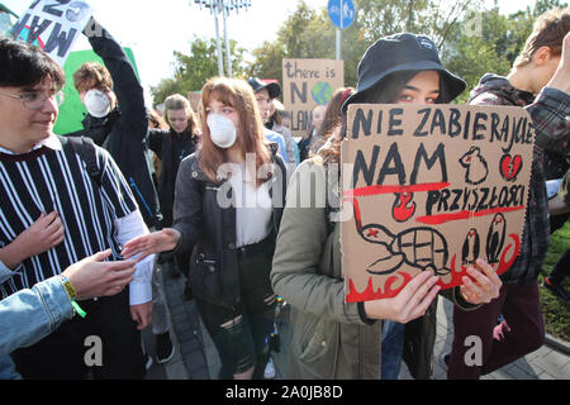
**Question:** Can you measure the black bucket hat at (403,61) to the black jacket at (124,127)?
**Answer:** Roughly 135.1 centimeters in a straight line.

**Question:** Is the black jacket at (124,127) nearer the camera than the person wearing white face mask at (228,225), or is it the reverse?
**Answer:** The person wearing white face mask, by the look of it.

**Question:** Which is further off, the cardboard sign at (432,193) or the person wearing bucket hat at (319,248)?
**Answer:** The person wearing bucket hat is the more distant one.

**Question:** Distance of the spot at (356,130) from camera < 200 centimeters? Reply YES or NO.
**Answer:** YES

